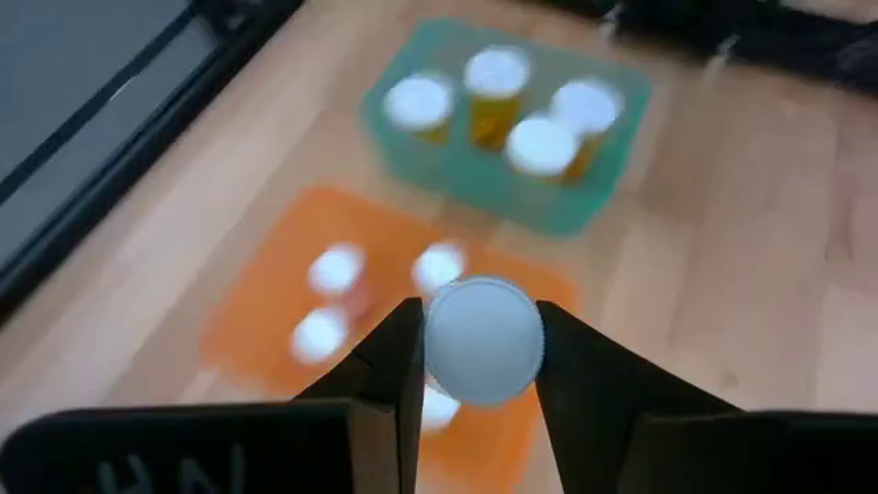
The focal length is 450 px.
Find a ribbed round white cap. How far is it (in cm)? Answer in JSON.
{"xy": [419, 100], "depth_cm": 31.3}
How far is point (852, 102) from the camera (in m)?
0.39
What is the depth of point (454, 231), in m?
0.34
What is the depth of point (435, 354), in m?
0.10
